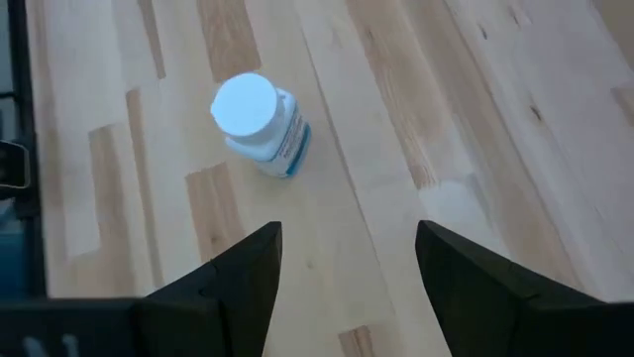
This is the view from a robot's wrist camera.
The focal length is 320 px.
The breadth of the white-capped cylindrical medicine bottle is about 5 centimetres.
